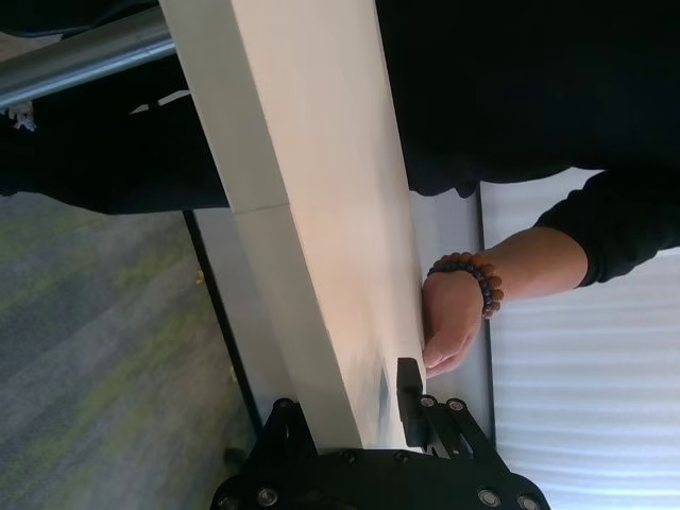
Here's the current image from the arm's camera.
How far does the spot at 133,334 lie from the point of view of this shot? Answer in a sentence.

Relative to the camera, the spot at 133,334 sits at a depth of 1.19 metres.

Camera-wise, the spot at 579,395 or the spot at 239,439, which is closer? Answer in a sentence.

In this photo, of the spot at 579,395 and the spot at 239,439, the one closer to the camera is the spot at 579,395.

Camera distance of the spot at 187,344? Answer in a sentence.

The spot at 187,344 is at a depth of 1.43 metres.

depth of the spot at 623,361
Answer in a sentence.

In this image, the depth of the spot at 623,361 is roughly 1.33 metres.

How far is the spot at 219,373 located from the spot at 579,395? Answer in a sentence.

The straight-line distance between the spot at 219,373 and the spot at 579,395 is 1.29 metres.

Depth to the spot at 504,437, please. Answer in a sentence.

The range from the camera to the spot at 504,437 is 1.56 metres.

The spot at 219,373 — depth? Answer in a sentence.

By my estimate, the spot at 219,373 is 1.60 metres from the camera.

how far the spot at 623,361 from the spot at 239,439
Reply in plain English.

Straight-line distance, the spot at 623,361 to the spot at 239,439: 1.42 metres.

